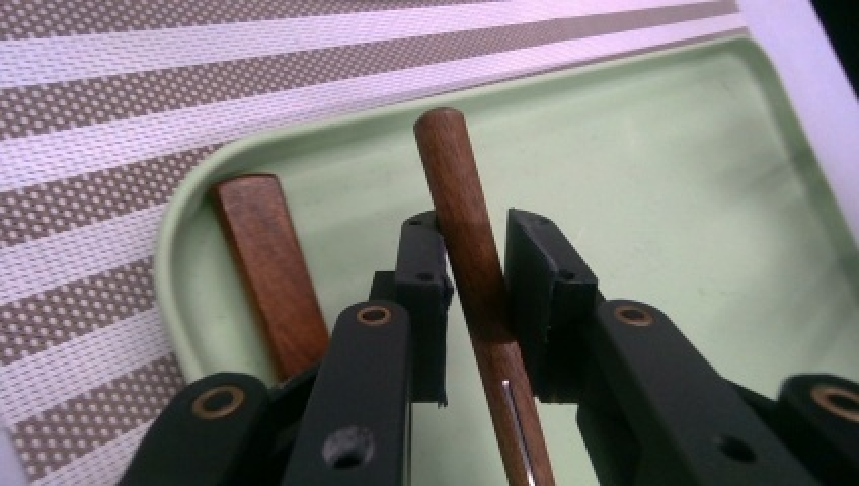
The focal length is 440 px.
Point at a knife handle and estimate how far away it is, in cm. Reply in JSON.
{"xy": [262, 252], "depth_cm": 10.3}
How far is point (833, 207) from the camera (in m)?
0.296
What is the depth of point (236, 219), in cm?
10.2
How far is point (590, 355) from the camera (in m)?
0.076
